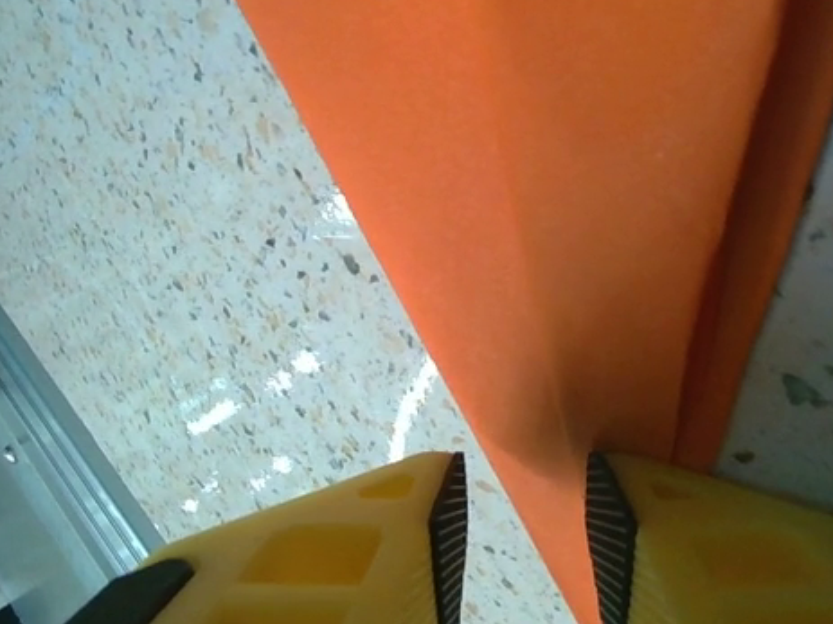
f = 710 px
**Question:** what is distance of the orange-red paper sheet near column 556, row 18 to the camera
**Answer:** 71 mm

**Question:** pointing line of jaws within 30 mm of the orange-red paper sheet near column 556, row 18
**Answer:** no

